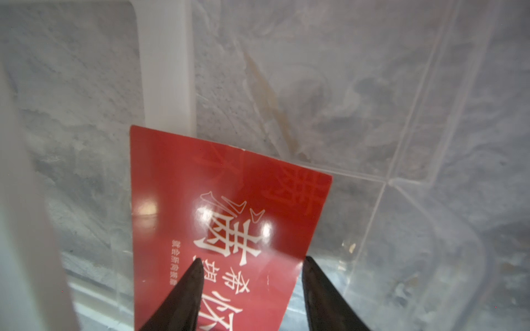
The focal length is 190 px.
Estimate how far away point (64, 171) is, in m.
0.135
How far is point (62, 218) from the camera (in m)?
0.151
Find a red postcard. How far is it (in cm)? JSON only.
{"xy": [229, 206], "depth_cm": 8.9}
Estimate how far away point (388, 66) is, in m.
0.072
